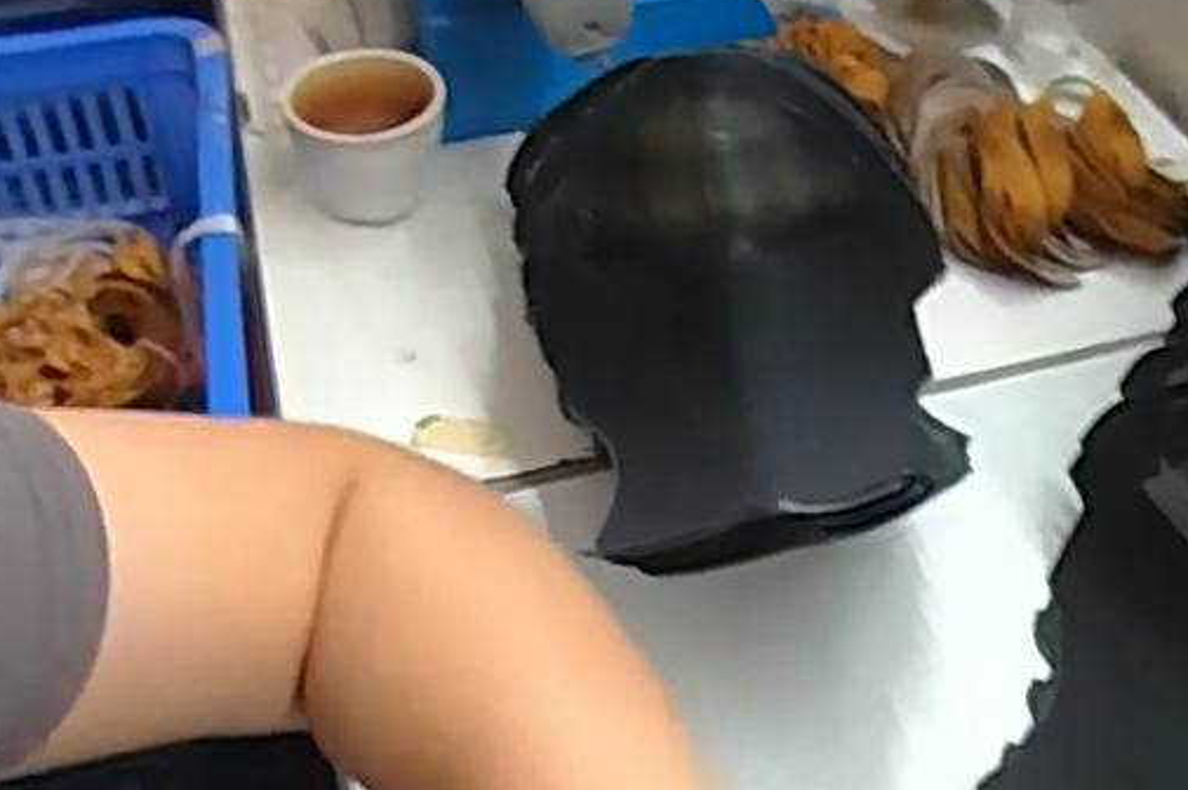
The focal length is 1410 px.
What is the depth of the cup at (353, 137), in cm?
75.6
